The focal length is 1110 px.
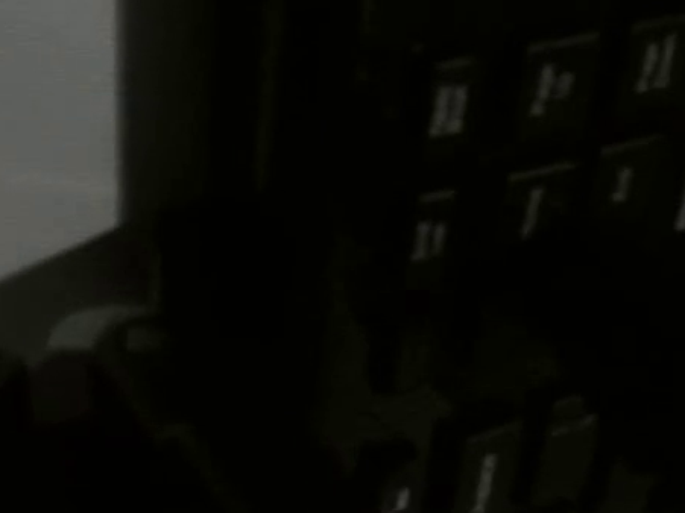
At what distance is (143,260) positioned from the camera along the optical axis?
0.162 meters

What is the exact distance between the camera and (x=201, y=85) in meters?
0.152

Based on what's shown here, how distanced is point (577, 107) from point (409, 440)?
0.177ft

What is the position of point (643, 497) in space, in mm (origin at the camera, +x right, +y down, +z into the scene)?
(53, 43, 216)

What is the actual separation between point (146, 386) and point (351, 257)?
40 millimetres

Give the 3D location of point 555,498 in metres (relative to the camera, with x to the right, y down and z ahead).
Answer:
(0.035, 0.040, 0.200)

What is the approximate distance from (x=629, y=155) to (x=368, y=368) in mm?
49

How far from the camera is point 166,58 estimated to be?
14.7 centimetres

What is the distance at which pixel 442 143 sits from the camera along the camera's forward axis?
145 mm

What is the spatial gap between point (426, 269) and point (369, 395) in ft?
0.066

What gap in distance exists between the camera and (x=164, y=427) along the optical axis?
10.2cm

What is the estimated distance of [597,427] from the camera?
197 mm

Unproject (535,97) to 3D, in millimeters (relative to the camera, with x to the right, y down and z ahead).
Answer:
(25, -21, 151)

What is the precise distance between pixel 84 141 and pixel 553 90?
0.206 ft

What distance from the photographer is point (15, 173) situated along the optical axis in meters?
0.144

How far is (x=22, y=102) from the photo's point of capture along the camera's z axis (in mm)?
139

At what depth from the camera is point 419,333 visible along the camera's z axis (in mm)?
160
